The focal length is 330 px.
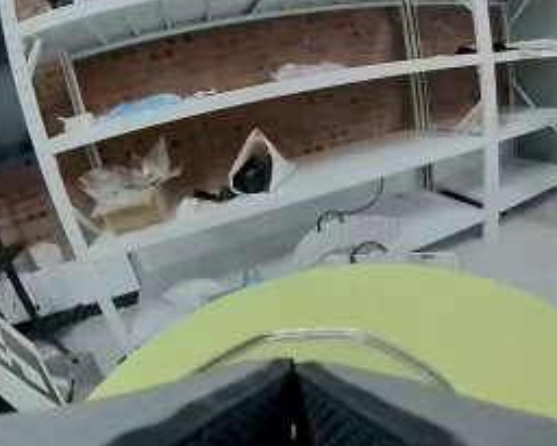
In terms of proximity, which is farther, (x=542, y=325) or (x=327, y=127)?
(x=327, y=127)

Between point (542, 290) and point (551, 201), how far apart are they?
3.420 ft

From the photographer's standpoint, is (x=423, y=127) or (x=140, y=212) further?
(x=423, y=127)

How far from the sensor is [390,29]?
1850 millimetres

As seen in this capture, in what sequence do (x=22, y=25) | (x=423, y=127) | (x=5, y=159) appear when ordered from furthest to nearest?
(x=423, y=127)
(x=5, y=159)
(x=22, y=25)

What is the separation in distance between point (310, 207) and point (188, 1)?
4.417 ft

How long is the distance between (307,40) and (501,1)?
163.9cm

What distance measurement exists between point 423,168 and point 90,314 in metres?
2.42

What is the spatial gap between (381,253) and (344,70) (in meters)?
0.72

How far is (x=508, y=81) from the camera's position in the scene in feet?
7.09

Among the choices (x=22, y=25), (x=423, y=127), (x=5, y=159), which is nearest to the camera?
(x=22, y=25)

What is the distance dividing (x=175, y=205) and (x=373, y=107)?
4.531 ft

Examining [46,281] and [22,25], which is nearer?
[22,25]

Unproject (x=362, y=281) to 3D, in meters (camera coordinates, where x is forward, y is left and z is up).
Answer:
(0.474, -0.122, -0.087)

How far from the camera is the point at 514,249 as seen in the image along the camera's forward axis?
1.58 metres

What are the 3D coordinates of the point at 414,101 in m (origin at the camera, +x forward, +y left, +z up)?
(1.981, -0.894, 0.795)

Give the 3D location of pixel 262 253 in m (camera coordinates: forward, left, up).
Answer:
(1.817, 0.090, -0.169)

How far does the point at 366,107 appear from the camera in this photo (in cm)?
198.2

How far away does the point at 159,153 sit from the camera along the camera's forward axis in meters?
1.24

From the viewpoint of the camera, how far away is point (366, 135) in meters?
2.04

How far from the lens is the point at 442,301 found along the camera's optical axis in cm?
39.3

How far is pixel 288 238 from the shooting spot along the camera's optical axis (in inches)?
75.75

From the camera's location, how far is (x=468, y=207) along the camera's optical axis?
70.02 inches
